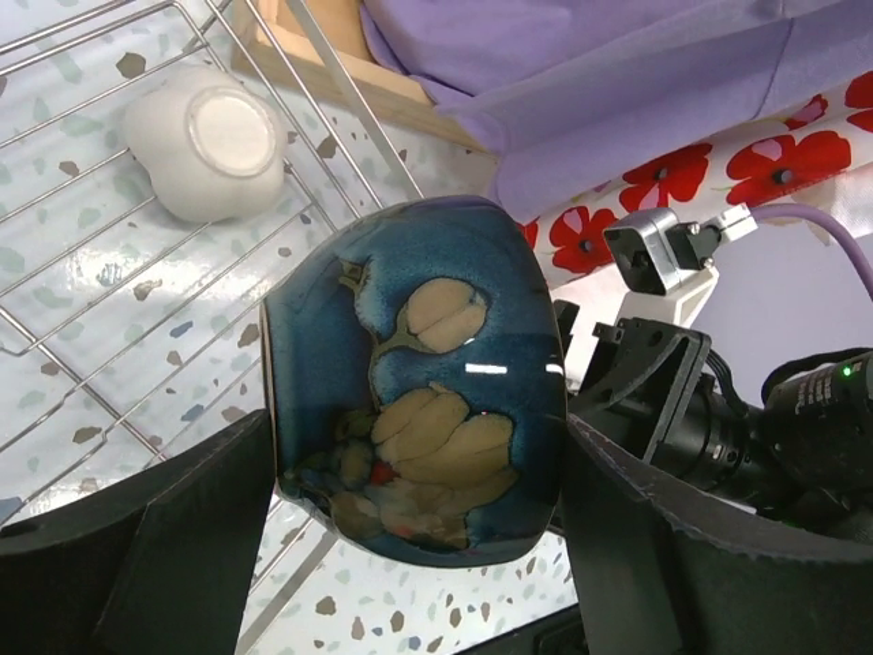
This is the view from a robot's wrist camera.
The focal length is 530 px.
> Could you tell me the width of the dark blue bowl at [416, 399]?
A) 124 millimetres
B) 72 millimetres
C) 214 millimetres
B
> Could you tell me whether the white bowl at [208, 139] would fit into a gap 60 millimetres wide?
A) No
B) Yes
A
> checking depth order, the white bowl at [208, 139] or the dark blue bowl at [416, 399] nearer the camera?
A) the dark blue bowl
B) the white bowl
A
